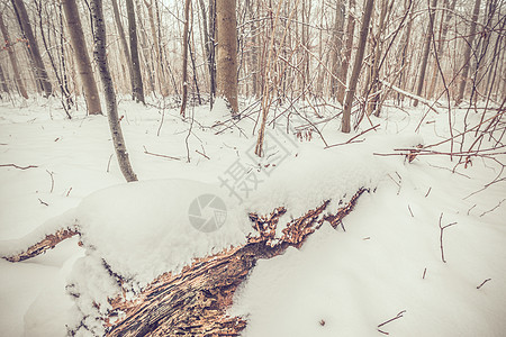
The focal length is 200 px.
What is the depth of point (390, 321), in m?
0.900
